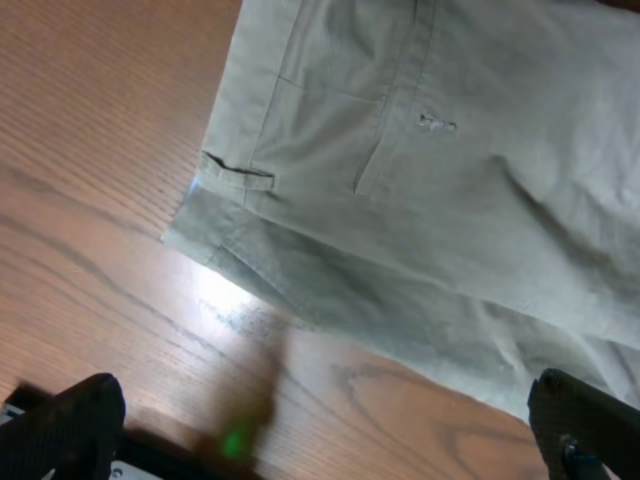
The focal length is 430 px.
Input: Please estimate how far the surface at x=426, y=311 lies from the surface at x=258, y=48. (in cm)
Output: 21.4 centimetres
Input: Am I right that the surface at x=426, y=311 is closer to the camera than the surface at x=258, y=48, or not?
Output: no
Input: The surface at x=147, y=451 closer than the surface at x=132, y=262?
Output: no
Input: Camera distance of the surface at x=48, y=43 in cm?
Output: 28.5 centimetres
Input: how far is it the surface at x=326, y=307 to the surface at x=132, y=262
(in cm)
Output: 15.5 centimetres
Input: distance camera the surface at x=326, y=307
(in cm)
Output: 33.4 centimetres
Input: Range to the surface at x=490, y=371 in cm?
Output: 33.8 centimetres
